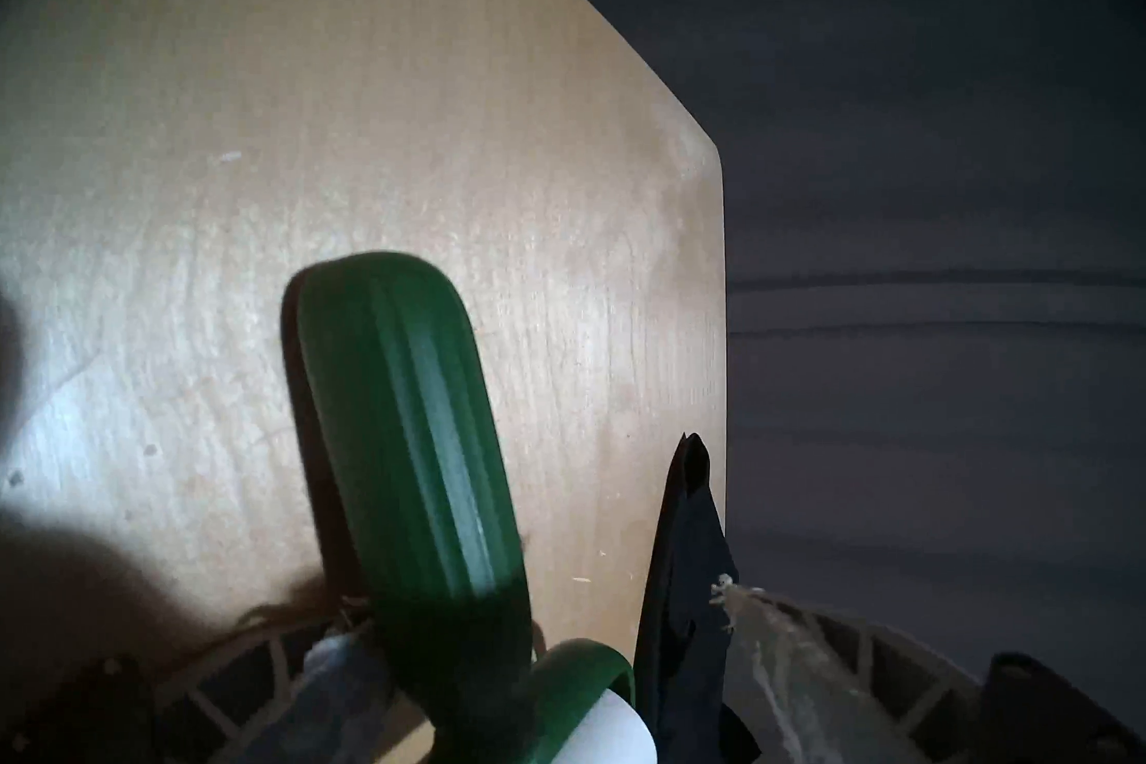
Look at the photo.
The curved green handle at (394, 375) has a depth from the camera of 80 mm.
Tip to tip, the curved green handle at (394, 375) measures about 95 mm.
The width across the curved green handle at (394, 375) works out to 29 mm.
